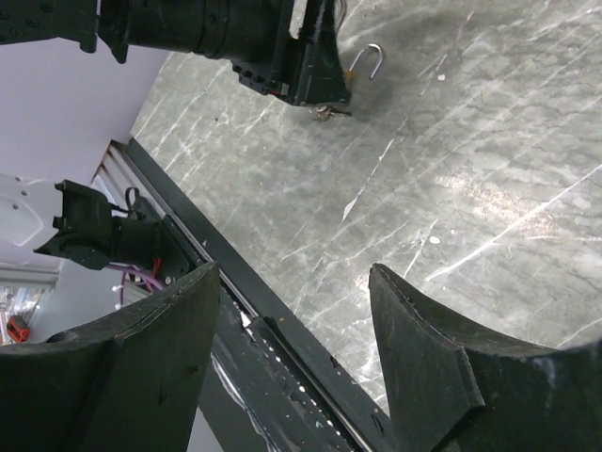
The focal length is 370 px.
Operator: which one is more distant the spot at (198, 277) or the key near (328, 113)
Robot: the key near (328, 113)
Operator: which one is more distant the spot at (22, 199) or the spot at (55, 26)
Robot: the spot at (22, 199)
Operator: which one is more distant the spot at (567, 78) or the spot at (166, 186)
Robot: the spot at (166, 186)
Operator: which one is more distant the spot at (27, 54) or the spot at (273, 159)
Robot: the spot at (27, 54)
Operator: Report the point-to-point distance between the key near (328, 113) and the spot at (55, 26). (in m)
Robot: 0.242 m
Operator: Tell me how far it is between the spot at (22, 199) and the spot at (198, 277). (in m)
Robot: 0.357 m
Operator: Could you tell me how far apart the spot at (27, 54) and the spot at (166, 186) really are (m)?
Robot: 0.293 m
